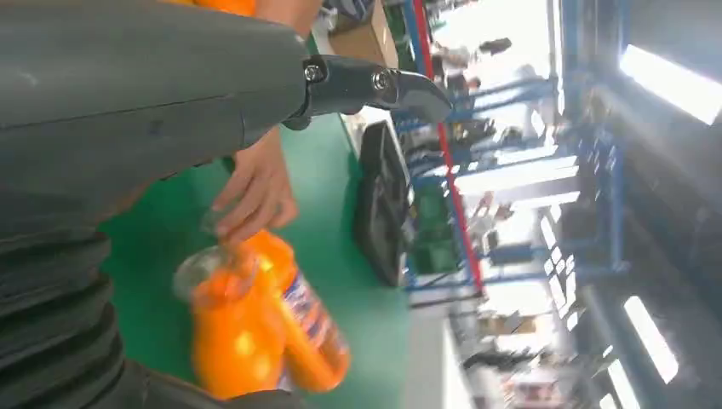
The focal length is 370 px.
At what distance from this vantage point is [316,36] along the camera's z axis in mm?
734

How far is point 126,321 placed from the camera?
27.9 cm
